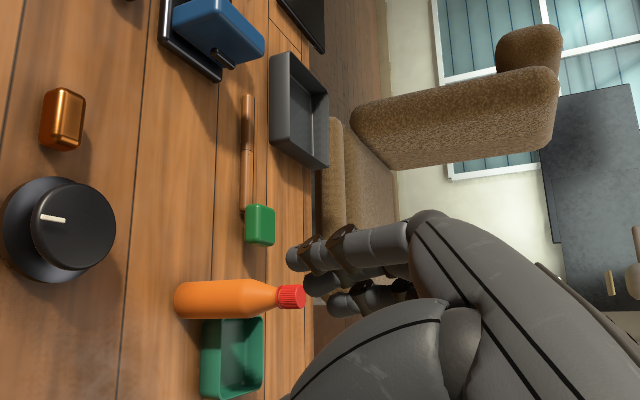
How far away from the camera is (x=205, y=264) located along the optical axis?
0.577 m

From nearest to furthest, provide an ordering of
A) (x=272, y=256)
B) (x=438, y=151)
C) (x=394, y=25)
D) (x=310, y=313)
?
1. (x=272, y=256)
2. (x=310, y=313)
3. (x=438, y=151)
4. (x=394, y=25)

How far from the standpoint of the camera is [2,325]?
34.5 centimetres

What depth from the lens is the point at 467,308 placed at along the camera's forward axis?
3.22 inches

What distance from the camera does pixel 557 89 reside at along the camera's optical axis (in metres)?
1.371

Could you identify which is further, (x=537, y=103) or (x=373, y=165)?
(x=373, y=165)

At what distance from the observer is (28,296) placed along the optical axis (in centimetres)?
36.6

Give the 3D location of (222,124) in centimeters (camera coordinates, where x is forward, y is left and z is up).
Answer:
(65.1, 14.6, 11.3)

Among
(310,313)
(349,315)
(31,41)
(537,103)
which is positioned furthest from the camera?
(537,103)

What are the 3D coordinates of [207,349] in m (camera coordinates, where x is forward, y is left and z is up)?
(0.540, 0.140, -0.186)

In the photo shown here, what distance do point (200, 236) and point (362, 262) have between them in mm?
466

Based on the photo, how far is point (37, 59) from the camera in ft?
1.306

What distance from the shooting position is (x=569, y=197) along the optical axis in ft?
13.320

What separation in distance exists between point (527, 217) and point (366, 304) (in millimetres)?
4636

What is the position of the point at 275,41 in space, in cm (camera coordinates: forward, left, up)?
(84.6, 8.7, 30.9)

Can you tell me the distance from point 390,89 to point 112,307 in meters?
5.096

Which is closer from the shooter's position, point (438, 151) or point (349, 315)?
point (349, 315)

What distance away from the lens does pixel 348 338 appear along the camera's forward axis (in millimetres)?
84

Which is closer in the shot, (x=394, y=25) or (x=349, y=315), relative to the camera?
(x=349, y=315)

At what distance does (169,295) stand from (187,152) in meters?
0.185

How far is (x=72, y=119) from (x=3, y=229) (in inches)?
4.40

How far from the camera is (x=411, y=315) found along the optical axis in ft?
0.261

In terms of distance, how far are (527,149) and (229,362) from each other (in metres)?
1.571
